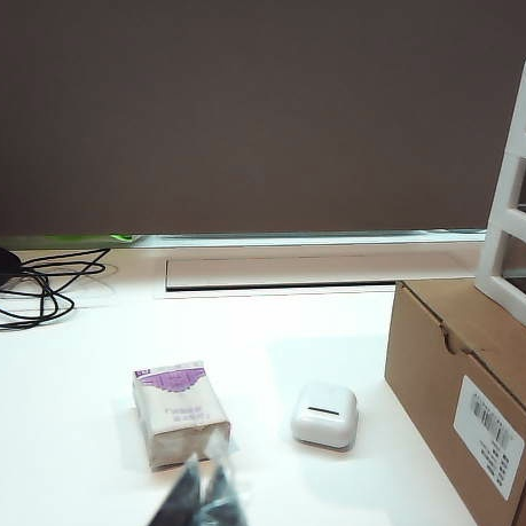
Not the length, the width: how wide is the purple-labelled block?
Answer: 5.4 centimeters
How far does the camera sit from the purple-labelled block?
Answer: 33.8 centimeters
